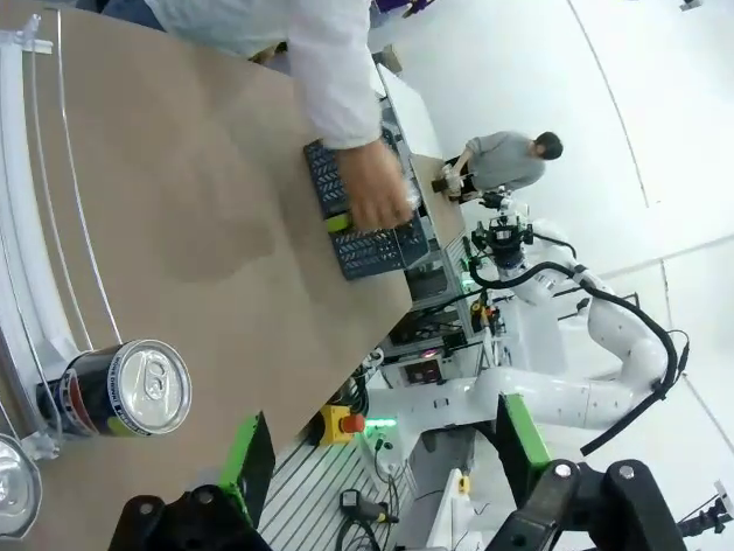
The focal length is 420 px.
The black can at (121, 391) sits 190 millimeters from the camera.
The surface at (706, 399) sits 2999 millimeters from the camera.
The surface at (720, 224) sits 3337 millimeters from the camera.
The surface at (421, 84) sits 4536 millimeters from the camera.
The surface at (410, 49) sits 4485 millimeters from the camera.
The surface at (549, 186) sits 4188 millimeters from the camera.
